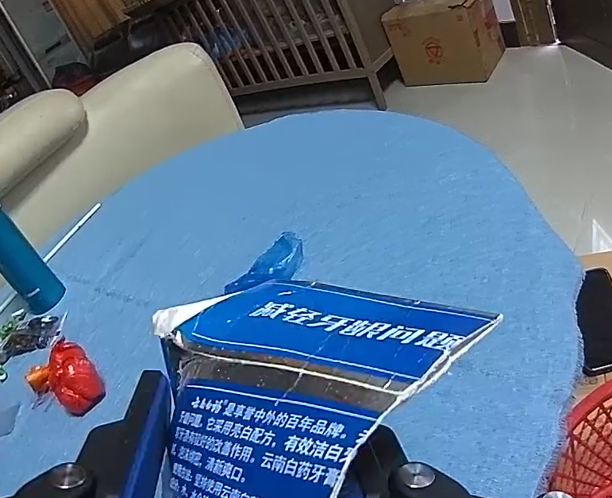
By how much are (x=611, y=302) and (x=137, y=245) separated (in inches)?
25.90

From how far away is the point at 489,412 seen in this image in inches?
11.77

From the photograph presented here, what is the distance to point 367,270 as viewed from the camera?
1.513 ft

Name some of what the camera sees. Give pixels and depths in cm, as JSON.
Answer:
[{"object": "bottle", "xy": [9, 247], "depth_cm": 59.0}, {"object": "torn box", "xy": [291, 457], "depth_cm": 8.3}, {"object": "counter", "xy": [386, 203], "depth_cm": 53.7}, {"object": "phone", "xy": [605, 322], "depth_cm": 49.3}, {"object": "sofa", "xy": [101, 116], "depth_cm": 94.6}]

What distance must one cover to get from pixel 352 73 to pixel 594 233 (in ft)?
4.59

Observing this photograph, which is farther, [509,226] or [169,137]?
[169,137]

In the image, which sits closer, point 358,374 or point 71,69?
point 358,374

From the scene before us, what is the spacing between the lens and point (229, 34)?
2419 millimetres

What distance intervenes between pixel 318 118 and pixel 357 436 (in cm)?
76.8

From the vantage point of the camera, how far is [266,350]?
4.03 inches

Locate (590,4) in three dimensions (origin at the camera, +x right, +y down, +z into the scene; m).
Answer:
(1.313, -1.067, 1.707)

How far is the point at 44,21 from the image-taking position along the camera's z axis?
3821 mm

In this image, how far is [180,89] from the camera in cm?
106.5

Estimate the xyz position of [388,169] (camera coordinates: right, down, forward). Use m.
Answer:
(0.103, -0.097, 0.592)

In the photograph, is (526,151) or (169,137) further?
(526,151)

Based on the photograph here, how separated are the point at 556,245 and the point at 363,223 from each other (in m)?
0.21

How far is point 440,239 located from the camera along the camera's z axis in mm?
455

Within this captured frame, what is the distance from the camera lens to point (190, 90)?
108.4 centimetres
